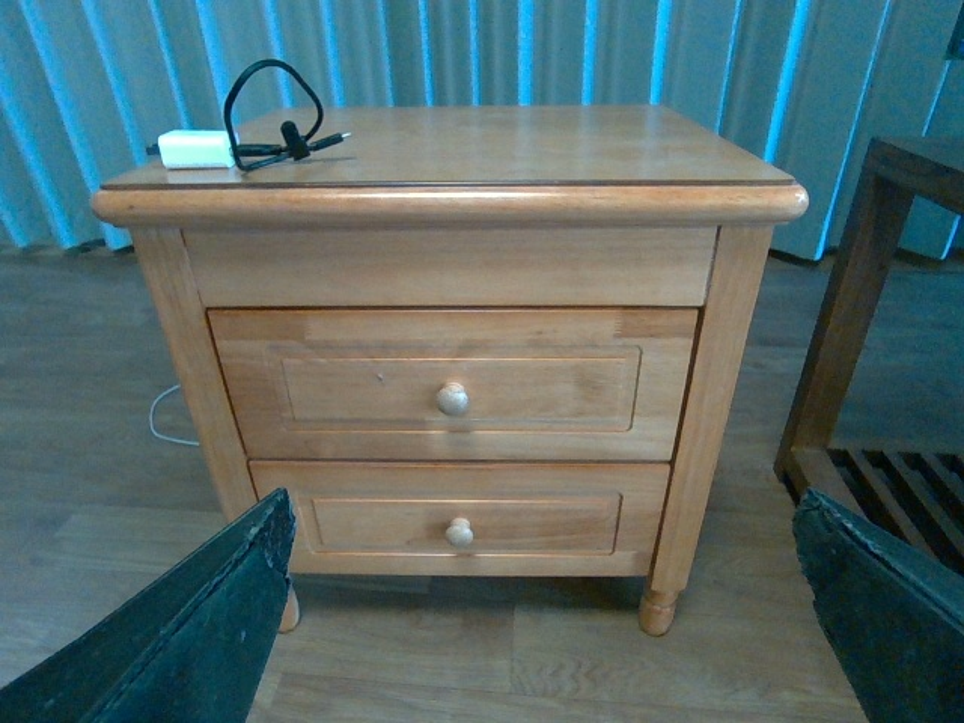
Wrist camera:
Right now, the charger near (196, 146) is 43 centimeters from the gripper tips.
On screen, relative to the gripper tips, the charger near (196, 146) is higher.
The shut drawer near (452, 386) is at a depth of 47 centimeters.
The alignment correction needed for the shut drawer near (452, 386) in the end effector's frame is 3 centimeters left and 18 centimeters down.
